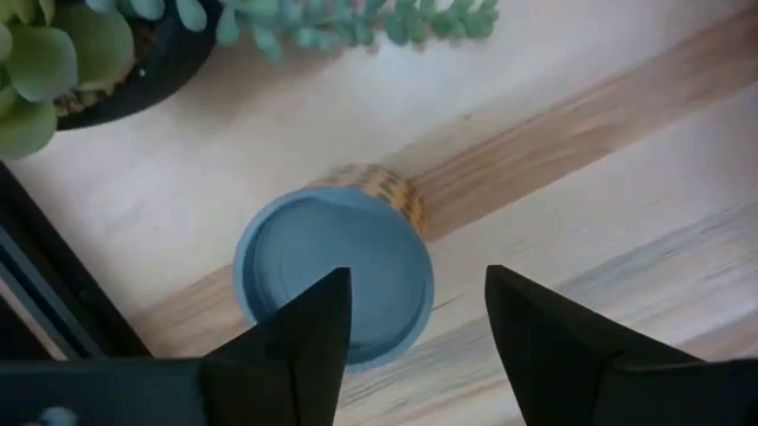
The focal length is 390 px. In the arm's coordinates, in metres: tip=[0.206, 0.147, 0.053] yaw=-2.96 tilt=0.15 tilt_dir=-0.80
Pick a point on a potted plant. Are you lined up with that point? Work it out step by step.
Potted plant: pixel (71, 59)
Going straight down, the gripper lands at: (418, 272)
Gap right in the image ≈ -0.093 m
Gap up in the image ≈ 0.063 m
Image right, in the arm's axes = (cos(yaw), sin(yaw)) = (cos(-2.96), sin(-2.96)) = (-0.984, -0.181)
Image up, in the arm's axes = (-sin(yaw), cos(yaw)) = (0.181, -0.984)
Move = gap right × image right + gap up × image up = -0.093 × (-0.984, -0.181) + 0.063 × (0.181, -0.984) = (0.103, -0.045) m
Target = tip + move = (0.206, 0.147) + (0.103, -0.045) = (0.309, 0.102) m
Distance to move = √(0.103² + (-0.045)²) = 0.112 m
Lined up (within 0.02 m)? 0.112 ≥ 0.02, so no
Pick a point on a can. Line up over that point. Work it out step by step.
Can: pixel (379, 260)
Going straight down, the gripper lands at: (418, 272)
Gap right in the image ≈ -0.012 m
Gap up in the image ≈ 0.001 m
Image right, in the arm's axes = (cos(yaw), sin(yaw)) = (cos(-2.96), sin(-2.96)) = (-0.984, -0.181)
Image up, in the arm's axes = (-sin(yaw), cos(yaw)) = (0.181, -0.984)
Move = gap right × image right + gap up × image up = -0.012 × (-0.984, -0.181) + 0.001 × (0.181, -0.984) = (0.012, 0.001) m
Target = tip + move = (0.206, 0.147) + (0.012, 0.001) = (0.218, 0.148) m
Distance to move = √(0.012² + 0.001²) = 0.012 m
Lined up already (within 0.02 m)? 0.012 < 0.02, so yes
